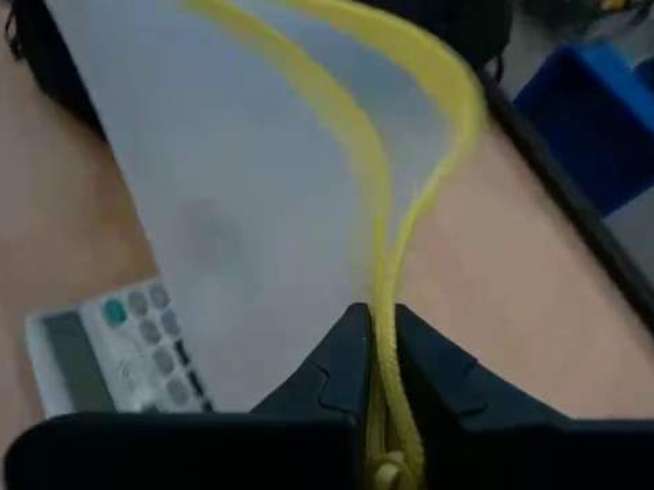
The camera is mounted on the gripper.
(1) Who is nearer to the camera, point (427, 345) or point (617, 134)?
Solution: point (427, 345)
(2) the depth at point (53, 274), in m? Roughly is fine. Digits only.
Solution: 0.32
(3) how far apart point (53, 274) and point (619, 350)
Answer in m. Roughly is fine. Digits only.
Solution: 0.46
